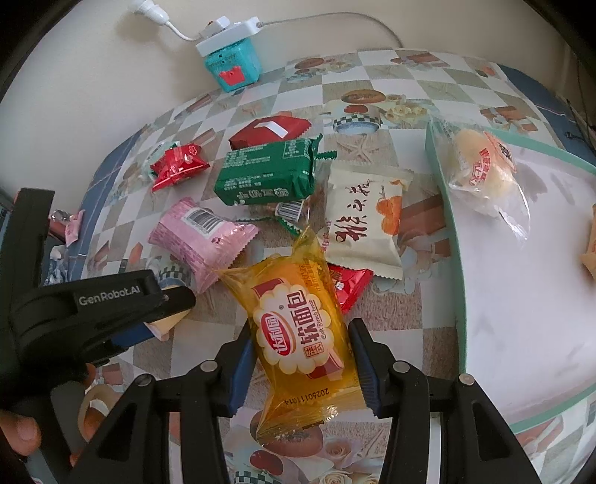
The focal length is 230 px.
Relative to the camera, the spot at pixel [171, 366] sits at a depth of 165 millimetres.
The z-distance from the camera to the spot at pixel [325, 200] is 162 millimetres.
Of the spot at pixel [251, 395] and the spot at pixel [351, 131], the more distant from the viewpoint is the spot at pixel [351, 131].
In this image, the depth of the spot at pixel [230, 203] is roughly 165 millimetres.
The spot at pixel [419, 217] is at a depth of 150 millimetres.
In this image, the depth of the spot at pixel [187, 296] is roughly 161 millimetres.
